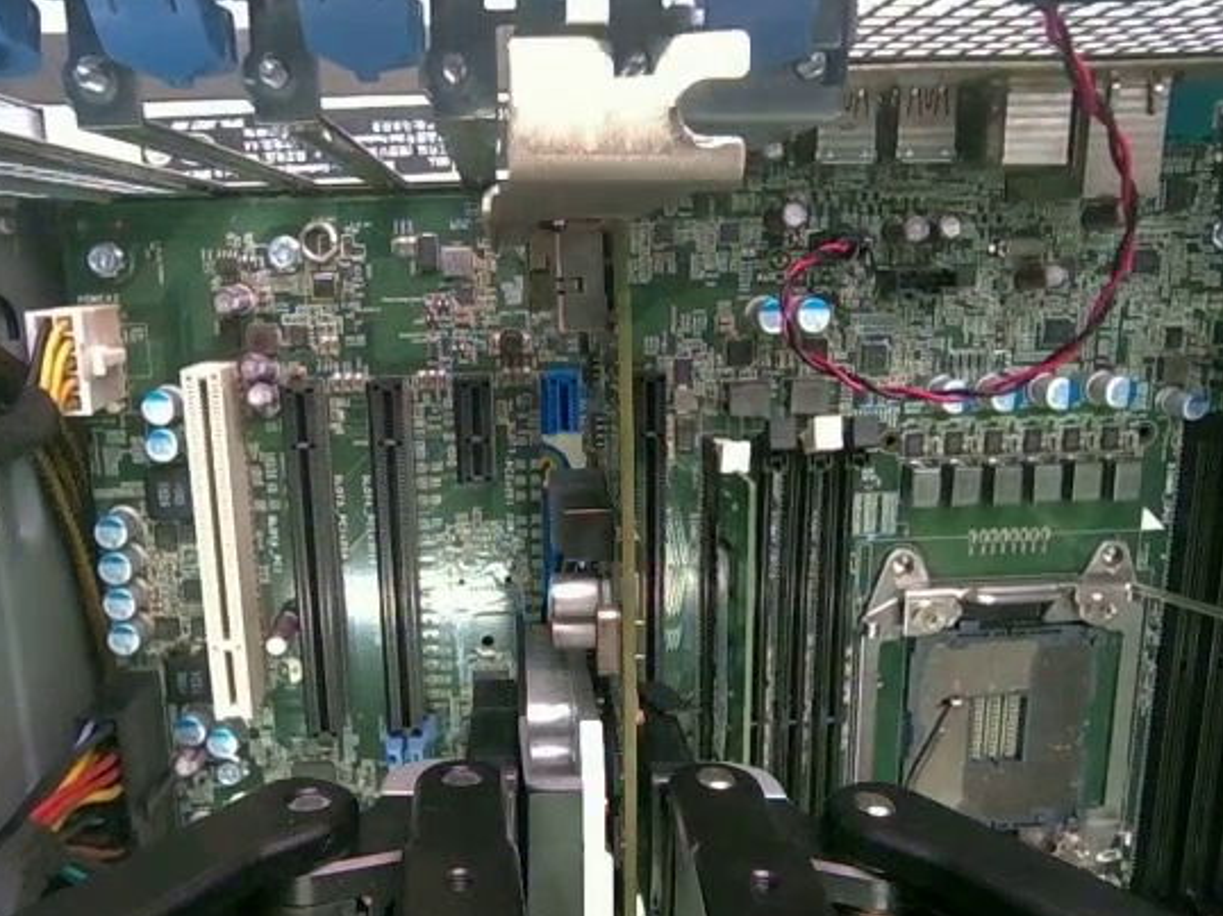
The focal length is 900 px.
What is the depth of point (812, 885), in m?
0.08
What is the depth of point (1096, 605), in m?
0.23
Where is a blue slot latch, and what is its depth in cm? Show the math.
Position in the image: (146, 19)
Edges: (96, 30), (233, 30)
Size in the image = 233 − 96 = 137 px
Physical size ≈ 1.3 cm
Distance = focal length × physical size ÷ size in the image = 900 × 1.3 ÷ 137 = 8.5 cm
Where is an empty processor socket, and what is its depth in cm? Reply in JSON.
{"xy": [994, 703], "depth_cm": 23.6}
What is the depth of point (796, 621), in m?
0.23
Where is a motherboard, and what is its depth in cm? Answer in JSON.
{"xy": [396, 328], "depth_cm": 21.4}
